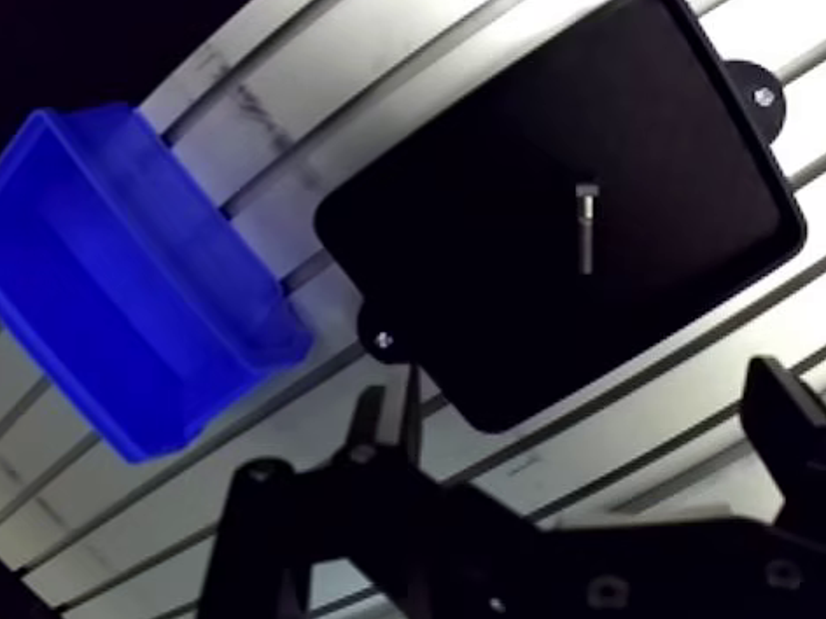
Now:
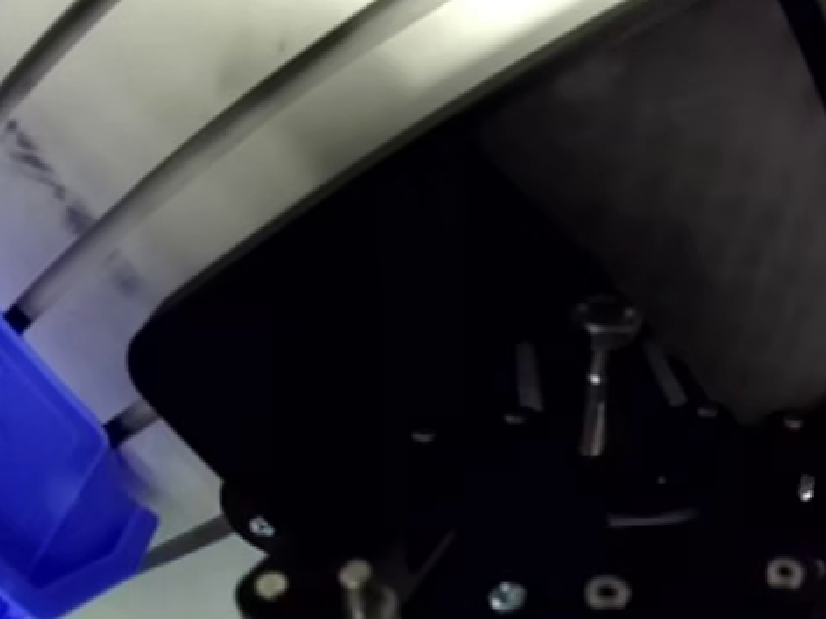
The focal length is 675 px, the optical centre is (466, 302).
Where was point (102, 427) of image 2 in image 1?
[278, 282]
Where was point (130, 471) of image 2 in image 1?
[295, 314]
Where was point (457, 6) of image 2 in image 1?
[496, 25]
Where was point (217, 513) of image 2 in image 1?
[354, 339]
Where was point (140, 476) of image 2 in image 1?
[301, 319]
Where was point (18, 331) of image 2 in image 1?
[228, 218]
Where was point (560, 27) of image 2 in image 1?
[551, 32]
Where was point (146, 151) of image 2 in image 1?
[329, 102]
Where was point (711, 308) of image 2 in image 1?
[648, 182]
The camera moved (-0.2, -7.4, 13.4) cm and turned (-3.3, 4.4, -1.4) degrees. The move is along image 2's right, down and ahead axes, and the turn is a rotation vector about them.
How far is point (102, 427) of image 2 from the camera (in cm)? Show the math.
In image 1: (278, 282)
Lens distortion: too large to triangulate
Depth ≈ 19.6 cm
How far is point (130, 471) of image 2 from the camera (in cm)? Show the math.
In image 1: (295, 314)
Lens distortion: too large to triangulate
Depth ≈ 20.2 cm
